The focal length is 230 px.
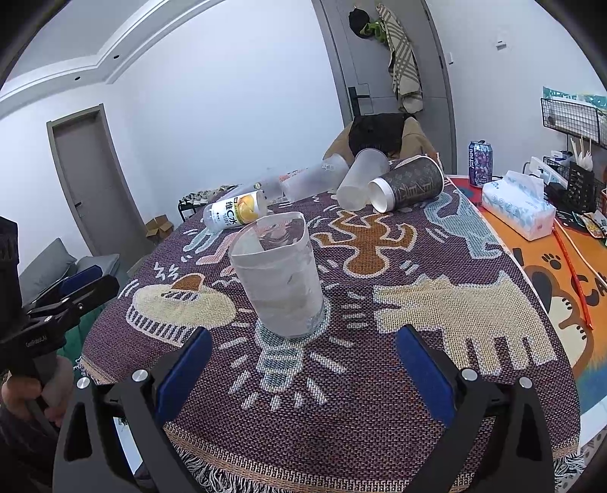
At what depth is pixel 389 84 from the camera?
1285 millimetres

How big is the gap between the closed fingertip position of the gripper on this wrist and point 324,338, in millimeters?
96

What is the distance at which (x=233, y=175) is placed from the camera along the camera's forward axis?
1.998 metres

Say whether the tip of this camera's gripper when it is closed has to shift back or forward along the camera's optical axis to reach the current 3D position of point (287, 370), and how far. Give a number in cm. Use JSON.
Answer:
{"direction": "forward", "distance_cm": 6.5}

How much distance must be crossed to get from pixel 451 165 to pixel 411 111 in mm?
578

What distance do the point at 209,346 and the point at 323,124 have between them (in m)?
1.869

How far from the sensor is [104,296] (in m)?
0.129

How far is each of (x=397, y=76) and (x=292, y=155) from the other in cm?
107.3

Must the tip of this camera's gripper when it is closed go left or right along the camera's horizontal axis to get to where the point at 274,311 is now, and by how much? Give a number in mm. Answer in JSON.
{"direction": "left", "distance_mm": 26}

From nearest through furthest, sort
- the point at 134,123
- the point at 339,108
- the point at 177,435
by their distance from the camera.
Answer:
the point at 177,435, the point at 339,108, the point at 134,123

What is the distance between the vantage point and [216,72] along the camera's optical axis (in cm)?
141.8

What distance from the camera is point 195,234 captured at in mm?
505

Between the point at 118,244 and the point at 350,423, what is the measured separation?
293.4 centimetres

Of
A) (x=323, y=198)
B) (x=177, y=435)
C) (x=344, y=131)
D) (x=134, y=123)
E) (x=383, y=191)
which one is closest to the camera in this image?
(x=177, y=435)

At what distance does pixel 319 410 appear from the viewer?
0.512ft

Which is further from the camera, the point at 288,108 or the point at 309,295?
the point at 288,108

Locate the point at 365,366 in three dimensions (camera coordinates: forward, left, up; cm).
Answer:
(18.0, -5.3, -9.2)

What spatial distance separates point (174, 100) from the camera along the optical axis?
1.591m

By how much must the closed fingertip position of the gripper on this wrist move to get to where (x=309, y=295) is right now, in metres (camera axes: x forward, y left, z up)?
(0.060, -0.003, 0.007)

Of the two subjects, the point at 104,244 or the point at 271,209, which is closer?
the point at 271,209

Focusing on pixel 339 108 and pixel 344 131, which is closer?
pixel 344 131

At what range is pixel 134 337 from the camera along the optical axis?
0.859 ft

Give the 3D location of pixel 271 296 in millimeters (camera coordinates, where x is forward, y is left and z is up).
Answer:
(180, 25, -29)

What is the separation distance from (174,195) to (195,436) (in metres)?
2.646

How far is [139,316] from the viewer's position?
0.976 feet

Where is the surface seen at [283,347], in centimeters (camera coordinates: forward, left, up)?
(21.7, 2.0, -8.6)

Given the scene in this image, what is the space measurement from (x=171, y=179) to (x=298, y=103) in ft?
5.106
